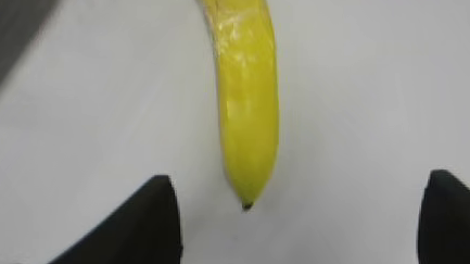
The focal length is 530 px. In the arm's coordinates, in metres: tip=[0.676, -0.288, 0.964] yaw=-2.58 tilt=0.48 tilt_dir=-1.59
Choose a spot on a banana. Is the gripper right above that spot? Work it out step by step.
Banana: pixel (225, 23)
Spot straight below the gripper: (206, 142)
Error right in the image ≈ 0.007 m
Error up in the image ≈ 0.064 m
Image right, in the arm's axes = (cos(yaw), sin(yaw)) = (cos(-2.58), sin(-2.58)) = (-0.846, -0.533)
Image up, in the arm's axes = (-sin(yaw), cos(yaw)) = (0.533, -0.846)
Move = error right * image right + error up * image up = 0.007 * (-0.846, -0.533) + 0.064 * (0.533, -0.846) = (0.028, -0.058) m
Target = tip + move = (0.676, -0.288) + (0.028, -0.058) = (0.704, -0.346) m
Distance to move = sqrt(0.028^2 + (-0.058)^2) = 0.064 m
Lined up (within 0.02 m)? 0.064 >= 0.02, so no
